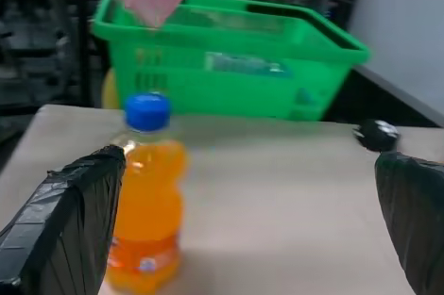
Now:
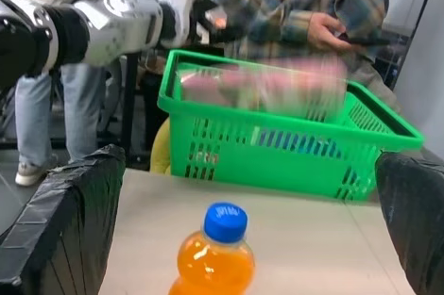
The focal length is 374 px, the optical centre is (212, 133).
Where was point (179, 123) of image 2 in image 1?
[121, 51]
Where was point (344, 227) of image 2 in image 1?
[296, 144]
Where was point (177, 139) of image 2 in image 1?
[121, 69]
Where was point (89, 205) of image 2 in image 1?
on the gripper
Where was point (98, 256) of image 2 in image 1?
on the gripper
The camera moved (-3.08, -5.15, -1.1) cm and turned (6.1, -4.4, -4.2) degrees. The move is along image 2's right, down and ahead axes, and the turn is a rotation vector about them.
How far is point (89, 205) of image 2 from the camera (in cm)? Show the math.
Same point in image 1: it moves with the camera, so can't triangulate
Estimated depth ≈ 7.5 cm
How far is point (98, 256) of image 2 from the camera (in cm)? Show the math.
Same point in image 1: it moves with the camera, so can't triangulate
Estimated depth ≈ 8.2 cm
